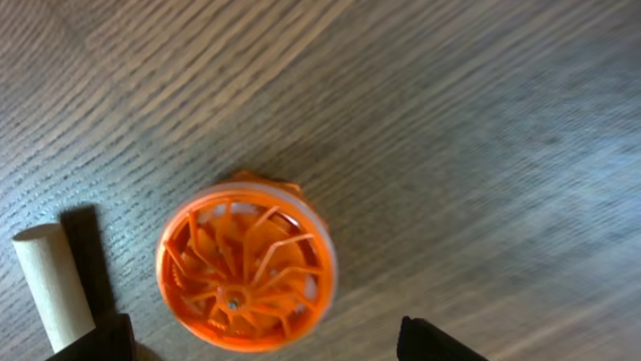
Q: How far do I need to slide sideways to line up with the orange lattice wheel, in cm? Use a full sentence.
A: Measured sideways from the fingers, the position of the orange lattice wheel is 0.7 cm left.
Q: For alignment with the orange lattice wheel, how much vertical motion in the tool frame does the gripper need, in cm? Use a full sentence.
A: According to the wrist camera, the orange lattice wheel sits relative to the claw's center line at 1.5 cm up.
